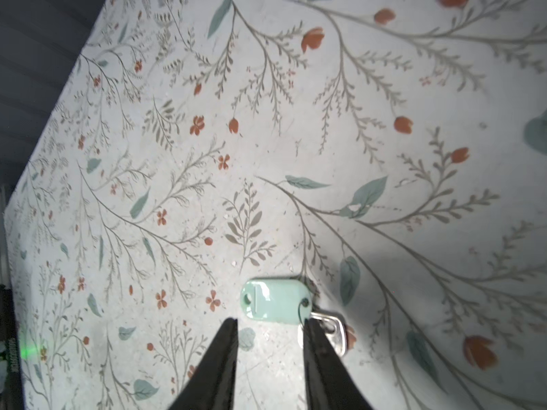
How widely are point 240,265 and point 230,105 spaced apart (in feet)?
0.369

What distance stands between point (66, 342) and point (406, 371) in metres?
0.323

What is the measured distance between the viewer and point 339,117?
0.438 ft

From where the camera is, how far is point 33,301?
29.9 cm

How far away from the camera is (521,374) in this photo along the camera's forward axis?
0.089 m

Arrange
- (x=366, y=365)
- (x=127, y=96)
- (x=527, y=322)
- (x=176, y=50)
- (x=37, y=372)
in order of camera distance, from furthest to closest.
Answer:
(x=37, y=372) > (x=127, y=96) > (x=176, y=50) > (x=366, y=365) > (x=527, y=322)

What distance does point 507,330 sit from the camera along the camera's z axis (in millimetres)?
92

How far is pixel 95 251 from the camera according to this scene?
24.2cm

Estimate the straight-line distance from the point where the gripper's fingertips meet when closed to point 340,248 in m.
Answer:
0.055

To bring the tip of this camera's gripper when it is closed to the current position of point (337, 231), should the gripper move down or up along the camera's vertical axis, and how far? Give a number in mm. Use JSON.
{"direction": "up", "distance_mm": 35}

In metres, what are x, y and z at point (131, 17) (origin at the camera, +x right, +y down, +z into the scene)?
(-0.169, -0.209, 0.267)

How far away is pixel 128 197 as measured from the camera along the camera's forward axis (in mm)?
226

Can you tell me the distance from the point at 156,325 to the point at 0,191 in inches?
20.17

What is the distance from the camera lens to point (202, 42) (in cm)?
20.0

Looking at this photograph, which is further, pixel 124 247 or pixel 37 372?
pixel 37 372

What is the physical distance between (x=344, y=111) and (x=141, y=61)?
9.26 inches

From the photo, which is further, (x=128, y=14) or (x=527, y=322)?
(x=128, y=14)

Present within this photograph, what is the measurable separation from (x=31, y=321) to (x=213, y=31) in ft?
1.300

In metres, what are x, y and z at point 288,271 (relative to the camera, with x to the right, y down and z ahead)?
(0.008, 0.037, 0.138)

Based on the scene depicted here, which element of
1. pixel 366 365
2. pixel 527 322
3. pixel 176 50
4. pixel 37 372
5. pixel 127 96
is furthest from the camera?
pixel 37 372

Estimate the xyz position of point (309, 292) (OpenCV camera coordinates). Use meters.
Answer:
(0.019, 0.045, 0.127)

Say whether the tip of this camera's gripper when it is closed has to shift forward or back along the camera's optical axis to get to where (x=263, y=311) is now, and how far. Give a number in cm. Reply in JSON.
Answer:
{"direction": "forward", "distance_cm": 4.5}

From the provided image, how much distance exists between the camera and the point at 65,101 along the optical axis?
330mm

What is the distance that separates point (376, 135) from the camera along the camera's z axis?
0.123 meters

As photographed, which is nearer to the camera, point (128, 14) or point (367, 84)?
point (367, 84)

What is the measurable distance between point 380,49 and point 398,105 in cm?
3.3

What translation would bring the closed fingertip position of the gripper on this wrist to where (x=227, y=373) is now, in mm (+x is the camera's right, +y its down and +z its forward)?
(-11, -3, -28)
